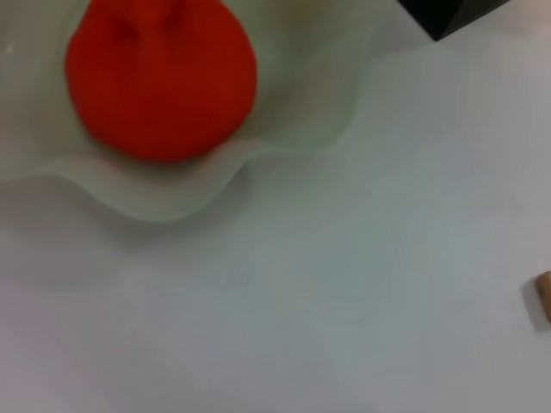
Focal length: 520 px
Question: Along the viewing direction, how far away is the orange at (159, 77)? A rough figure will do.
Answer: About 204 mm.

Question: What is the distance between the camera and the pale green fruit plate at (173, 202)? A rough figure will do.
Answer: About 200 mm.

Question: How far back from the lens is pixel (443, 175)? A rough figure will do.
Answer: About 263 mm.

Question: Is pixel (63, 377) or is pixel (55, 80) the farther one from the camera?
Answer: Pixel (55, 80).

Question: What's the z-distance of pixel (20, 52) from the camera? A rough figure will do.
Answer: About 252 mm.

Question: Estimate depth: pixel (17, 199). A rough figure will do.
Answer: About 237 mm.

Question: camera to pixel (170, 224) distance pls
A rough figure will do.
Answer: About 240 mm.

